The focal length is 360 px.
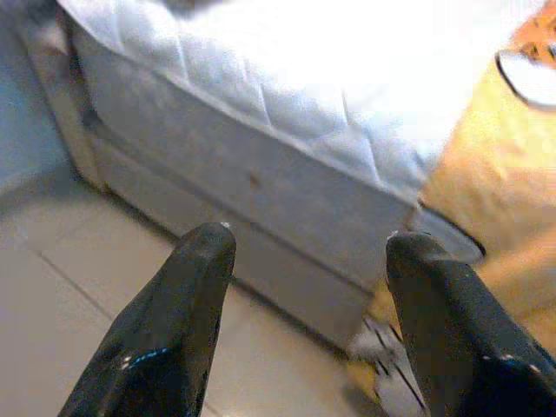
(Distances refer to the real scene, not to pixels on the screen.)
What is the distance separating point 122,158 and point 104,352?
89.6 centimetres

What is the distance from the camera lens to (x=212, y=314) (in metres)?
0.08

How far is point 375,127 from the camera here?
16.28 inches

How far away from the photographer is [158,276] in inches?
2.85

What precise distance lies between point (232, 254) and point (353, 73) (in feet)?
1.35

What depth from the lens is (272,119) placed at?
1.536 feet

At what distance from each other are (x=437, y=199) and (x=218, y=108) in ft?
1.09

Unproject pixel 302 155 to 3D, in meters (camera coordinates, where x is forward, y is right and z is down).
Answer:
(0.462, 0.028, -0.072)

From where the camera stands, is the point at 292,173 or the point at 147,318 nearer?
the point at 147,318

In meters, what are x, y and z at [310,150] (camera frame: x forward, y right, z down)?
(0.452, 0.037, -0.077)

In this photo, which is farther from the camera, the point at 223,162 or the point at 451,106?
the point at 223,162

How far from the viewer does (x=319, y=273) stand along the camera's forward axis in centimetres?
56.9

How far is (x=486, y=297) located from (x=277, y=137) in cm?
42.6

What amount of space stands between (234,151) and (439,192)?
30.4 cm

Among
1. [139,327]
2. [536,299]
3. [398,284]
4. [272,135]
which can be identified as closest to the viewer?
[139,327]

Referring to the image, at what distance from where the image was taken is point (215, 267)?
3.14 inches

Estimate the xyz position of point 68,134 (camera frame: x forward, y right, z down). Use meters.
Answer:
(0.934, -0.569, -0.207)

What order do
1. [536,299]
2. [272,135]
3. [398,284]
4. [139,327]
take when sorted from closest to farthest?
1. [139,327]
2. [398,284]
3. [536,299]
4. [272,135]

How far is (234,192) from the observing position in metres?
0.61

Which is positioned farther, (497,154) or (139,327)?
(497,154)

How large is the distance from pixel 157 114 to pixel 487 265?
57.7 cm

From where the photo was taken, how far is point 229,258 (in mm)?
96

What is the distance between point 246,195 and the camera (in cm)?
58.7
